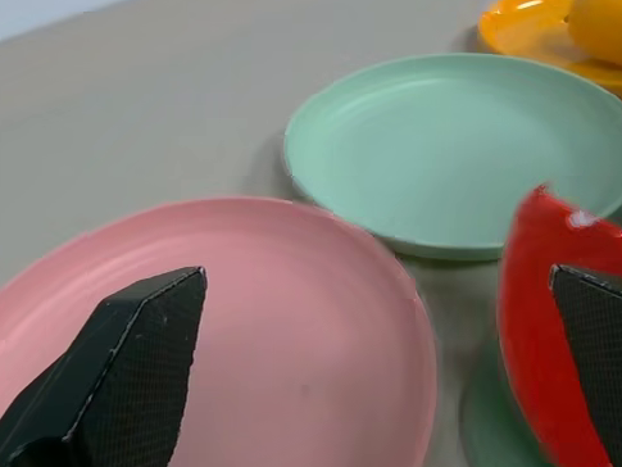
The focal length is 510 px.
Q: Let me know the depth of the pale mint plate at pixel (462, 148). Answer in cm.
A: Looks like 29.6 centimetres.
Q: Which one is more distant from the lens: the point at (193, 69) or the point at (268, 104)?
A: The point at (193, 69), by depth.
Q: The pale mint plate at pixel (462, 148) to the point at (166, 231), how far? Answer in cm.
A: Straight line: 17.4 centimetres.
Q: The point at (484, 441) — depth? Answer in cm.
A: Depth: 17.0 centimetres.
